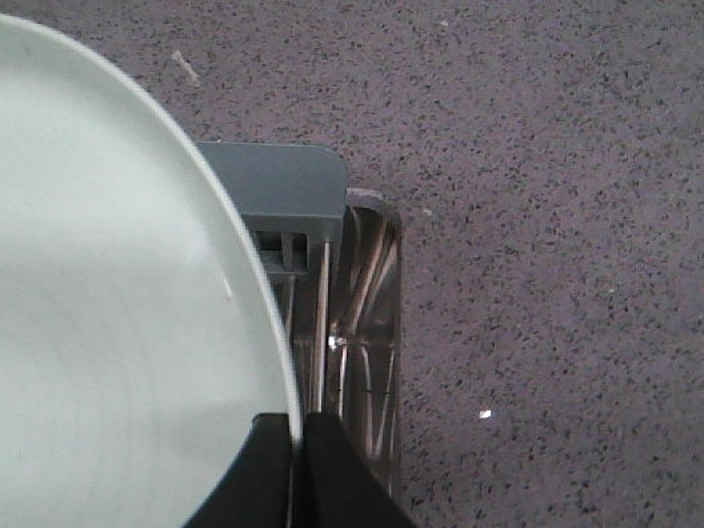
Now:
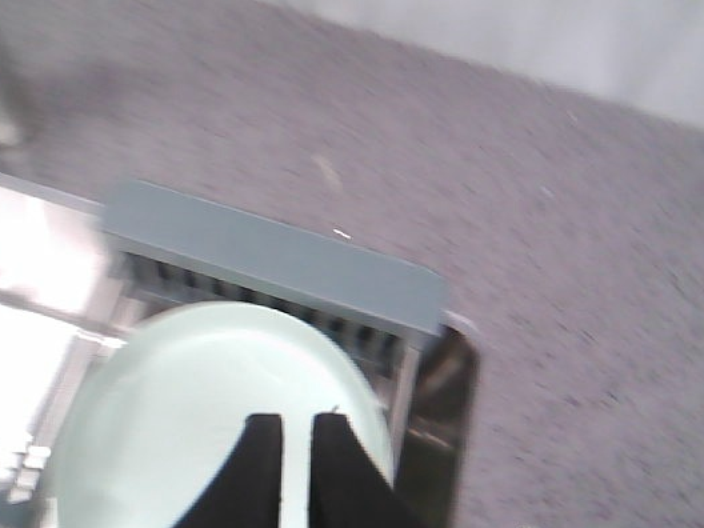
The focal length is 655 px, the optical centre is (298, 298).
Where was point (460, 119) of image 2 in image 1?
out of view
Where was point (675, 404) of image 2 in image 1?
[631, 224]
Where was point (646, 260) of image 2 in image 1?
[571, 70]
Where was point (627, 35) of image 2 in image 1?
out of view
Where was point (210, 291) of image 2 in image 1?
hidden
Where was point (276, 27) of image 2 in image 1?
out of view
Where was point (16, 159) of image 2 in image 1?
out of view
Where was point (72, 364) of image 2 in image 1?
out of view
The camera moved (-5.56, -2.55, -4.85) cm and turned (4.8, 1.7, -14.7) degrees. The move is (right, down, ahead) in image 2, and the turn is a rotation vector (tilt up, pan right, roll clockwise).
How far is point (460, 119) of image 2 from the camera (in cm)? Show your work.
Match in image 1: out of view, so can't triangulate
Estimated depth ≈ 41.7 cm
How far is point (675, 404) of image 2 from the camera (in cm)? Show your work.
Match in image 1: (631, 224)
Lens distortion: small
With the camera's turn undone = (631, 224) rotated by (-4.8, -1.7, 14.7) degrees = (608, 362)
Parallax in x = 608 - 675 = -67 px
Pixels from centre = 608 - 298 = 310 px
Depth = (focal length · move right - pixels from centre · move ahead) / parallax = (655 · (-5.56) - 310 · (-4.85)) / (-67) = (-3641.8 - (-1503.5)) / (-67) = -2138.3 / (-67) = 31.9 cm
